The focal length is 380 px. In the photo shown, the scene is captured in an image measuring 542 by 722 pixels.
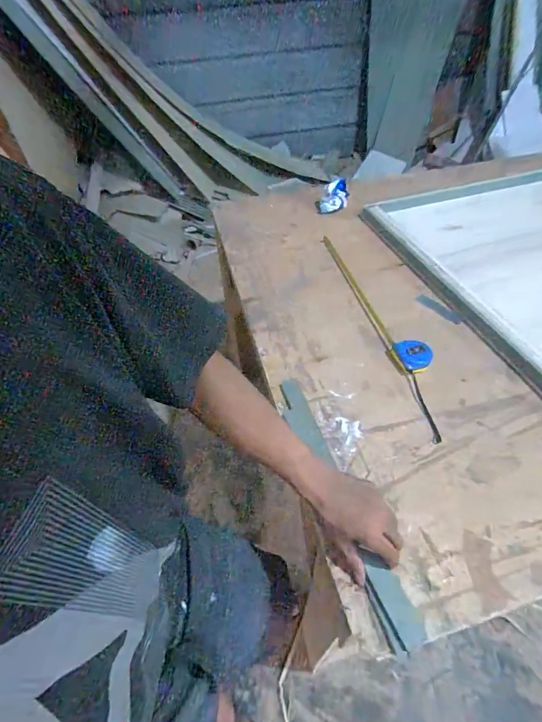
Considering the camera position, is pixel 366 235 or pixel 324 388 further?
pixel 366 235

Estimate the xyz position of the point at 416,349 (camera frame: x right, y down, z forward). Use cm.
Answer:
(28.2, -2.4, 73.2)

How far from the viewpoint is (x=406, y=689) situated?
1051 mm

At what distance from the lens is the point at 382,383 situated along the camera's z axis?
712 millimetres

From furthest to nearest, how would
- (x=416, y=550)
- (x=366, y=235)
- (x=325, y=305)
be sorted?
(x=366, y=235) → (x=325, y=305) → (x=416, y=550)

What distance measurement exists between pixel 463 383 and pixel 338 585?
17.06 inches

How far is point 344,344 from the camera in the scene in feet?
2.600

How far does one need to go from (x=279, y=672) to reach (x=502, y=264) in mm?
1233

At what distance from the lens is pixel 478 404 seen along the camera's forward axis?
68.8 cm

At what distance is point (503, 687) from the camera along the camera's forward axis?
1053 millimetres

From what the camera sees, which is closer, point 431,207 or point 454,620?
point 454,620

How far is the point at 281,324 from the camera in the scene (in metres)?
0.833

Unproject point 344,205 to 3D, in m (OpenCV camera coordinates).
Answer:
(0.230, -0.482, 1.160)

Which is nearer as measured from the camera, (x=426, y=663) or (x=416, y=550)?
(x=416, y=550)

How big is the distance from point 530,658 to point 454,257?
1116 millimetres

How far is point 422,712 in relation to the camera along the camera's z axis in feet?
3.336

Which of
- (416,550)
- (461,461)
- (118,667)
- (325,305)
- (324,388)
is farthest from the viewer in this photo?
(325,305)

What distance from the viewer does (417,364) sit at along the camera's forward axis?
2.358 feet

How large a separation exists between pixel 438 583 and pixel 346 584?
0.118m

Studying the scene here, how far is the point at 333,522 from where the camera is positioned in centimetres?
47.4

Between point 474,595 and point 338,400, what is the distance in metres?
0.330

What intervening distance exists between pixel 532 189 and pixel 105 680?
1.472 meters

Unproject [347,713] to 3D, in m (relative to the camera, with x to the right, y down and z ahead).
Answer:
(0.202, 0.910, 1.033)
